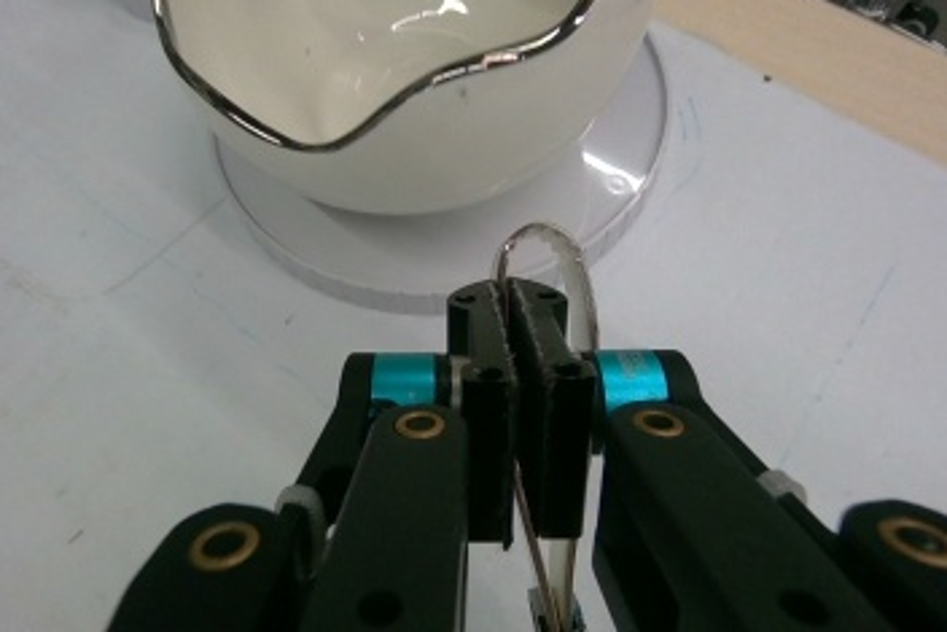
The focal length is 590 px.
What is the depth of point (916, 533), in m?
0.06
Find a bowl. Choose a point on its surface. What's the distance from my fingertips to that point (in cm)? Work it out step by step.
Where the fingertips would meet: at (487, 342), depth ≈ 11.2 cm
Bowl: at (329, 60), depth ≈ 21.2 cm
Ahead = object depth − fingertip depth = 21.2 − 11.2 = 10.0 cm
Right of the fingertips ≈ -4.9 cm
Down from the fingertips ≈ -9.7 cm
Straight-line distance = √(ahead² + right² + down²) = √(10.0² + (-4.9)² + (-9.7)²) = 14.8 cm
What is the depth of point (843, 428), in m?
0.17
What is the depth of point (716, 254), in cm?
19.8
